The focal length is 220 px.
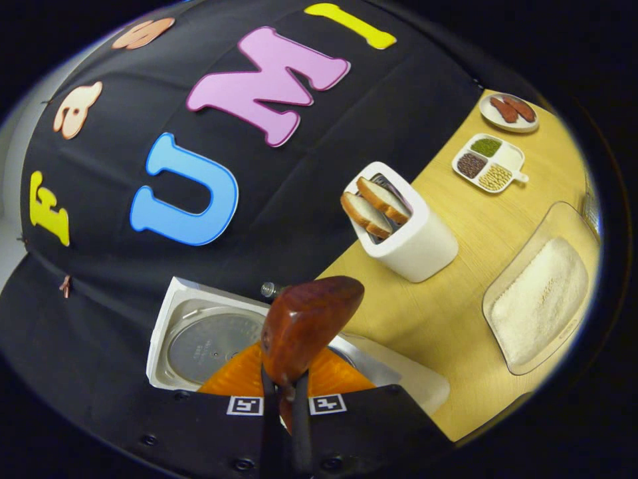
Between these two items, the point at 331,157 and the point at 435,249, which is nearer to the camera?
the point at 435,249

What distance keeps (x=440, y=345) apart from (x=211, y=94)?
764 mm

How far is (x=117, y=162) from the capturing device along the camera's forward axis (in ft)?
1.14

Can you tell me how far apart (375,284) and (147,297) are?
2.565ft

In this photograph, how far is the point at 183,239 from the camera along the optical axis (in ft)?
1.78

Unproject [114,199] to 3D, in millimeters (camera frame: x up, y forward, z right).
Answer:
(143, 397, -587)

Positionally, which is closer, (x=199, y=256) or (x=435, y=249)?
(x=435, y=249)

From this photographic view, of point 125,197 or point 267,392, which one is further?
point 125,197

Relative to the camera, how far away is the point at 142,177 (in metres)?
0.41

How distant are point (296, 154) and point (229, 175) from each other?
0.18m

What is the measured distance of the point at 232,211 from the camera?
0.53m

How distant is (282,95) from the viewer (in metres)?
0.39

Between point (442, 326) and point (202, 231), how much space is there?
0.65 metres

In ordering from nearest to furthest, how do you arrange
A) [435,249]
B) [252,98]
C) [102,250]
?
1. [435,249]
2. [252,98]
3. [102,250]

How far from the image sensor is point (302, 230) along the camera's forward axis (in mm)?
614

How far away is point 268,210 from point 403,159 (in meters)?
0.42

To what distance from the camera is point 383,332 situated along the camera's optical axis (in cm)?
40.5

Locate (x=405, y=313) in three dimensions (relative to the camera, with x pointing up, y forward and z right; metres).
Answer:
(-0.167, 0.387, 0.183)

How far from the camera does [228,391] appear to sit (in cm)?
6.2

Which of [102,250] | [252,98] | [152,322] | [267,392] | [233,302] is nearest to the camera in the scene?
[267,392]

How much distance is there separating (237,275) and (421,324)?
21.58 inches

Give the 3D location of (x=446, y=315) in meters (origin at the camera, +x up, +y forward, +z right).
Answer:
(-0.151, 0.316, 0.240)

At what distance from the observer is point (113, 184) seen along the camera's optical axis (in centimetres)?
37.4
